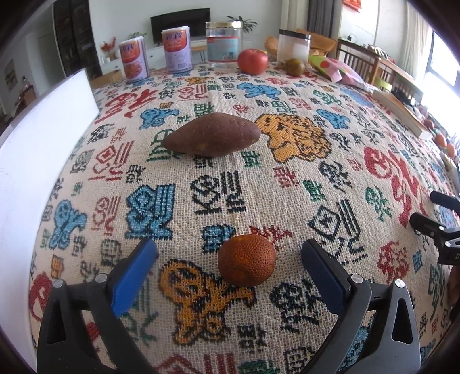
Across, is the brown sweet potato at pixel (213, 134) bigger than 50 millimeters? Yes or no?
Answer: no
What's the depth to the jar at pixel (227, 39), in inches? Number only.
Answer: 11.6
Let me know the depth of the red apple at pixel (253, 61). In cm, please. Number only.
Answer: 29.1
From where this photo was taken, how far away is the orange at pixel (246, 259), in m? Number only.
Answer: 0.084
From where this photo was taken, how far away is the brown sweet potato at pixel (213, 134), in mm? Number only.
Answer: 137
